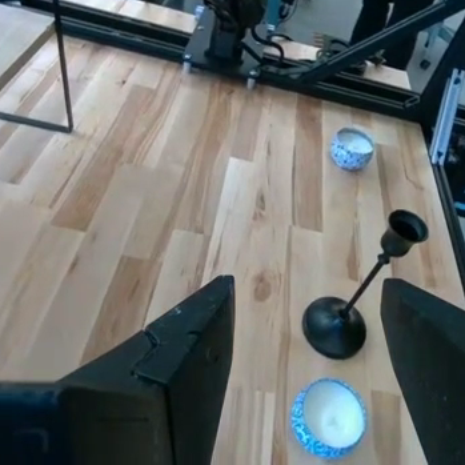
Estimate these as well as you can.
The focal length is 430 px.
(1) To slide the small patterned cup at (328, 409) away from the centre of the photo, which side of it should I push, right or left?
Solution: Left.
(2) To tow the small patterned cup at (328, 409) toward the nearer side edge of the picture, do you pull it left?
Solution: No.
